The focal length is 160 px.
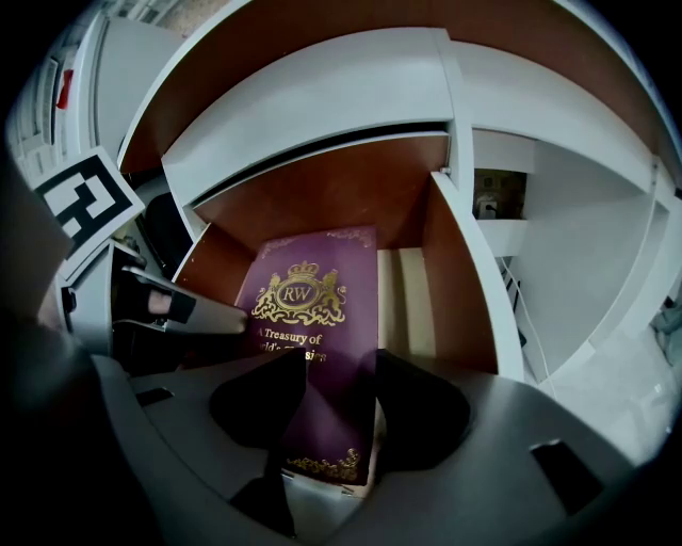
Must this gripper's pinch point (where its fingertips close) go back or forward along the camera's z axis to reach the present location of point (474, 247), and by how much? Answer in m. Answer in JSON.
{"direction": "back", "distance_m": 0.048}

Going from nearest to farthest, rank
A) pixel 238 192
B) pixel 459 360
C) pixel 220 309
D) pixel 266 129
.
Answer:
pixel 459 360 → pixel 266 129 → pixel 220 309 → pixel 238 192

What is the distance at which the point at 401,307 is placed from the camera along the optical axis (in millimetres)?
135

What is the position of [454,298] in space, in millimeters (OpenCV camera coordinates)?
(63, 16, 78)

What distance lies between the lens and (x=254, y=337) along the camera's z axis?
0.132m

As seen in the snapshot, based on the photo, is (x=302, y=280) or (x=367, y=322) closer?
(x=367, y=322)

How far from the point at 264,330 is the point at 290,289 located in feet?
0.145

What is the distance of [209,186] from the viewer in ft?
0.418

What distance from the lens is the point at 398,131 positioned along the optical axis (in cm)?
8.4

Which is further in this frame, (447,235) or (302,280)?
(302,280)

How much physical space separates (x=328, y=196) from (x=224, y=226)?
0.140 metres

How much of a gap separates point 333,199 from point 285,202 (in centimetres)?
4.5

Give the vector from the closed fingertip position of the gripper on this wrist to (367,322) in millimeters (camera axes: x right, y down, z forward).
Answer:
(27, -15, 6)

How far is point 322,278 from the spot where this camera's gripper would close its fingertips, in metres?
0.053

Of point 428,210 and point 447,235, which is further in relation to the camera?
point 428,210

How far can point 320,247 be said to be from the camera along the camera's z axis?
14.5 cm

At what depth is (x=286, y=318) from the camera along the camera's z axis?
130 millimetres

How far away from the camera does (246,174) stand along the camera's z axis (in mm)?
119

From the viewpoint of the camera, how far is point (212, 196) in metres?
0.135

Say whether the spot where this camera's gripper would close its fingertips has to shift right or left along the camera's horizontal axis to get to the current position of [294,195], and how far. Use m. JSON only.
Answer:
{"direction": "left", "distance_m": 0.032}

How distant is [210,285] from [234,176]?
0.397 feet

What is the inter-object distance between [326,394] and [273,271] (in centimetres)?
11.5

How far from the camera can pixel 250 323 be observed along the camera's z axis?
0.459 ft

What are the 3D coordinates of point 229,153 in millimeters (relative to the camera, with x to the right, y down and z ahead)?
(-92, -98, 102)

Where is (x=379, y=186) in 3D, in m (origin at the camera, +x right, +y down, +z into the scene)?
(0.031, -0.065, 0.116)

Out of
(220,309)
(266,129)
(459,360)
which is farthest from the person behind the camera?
(220,309)

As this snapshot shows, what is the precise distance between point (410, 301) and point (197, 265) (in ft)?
0.738
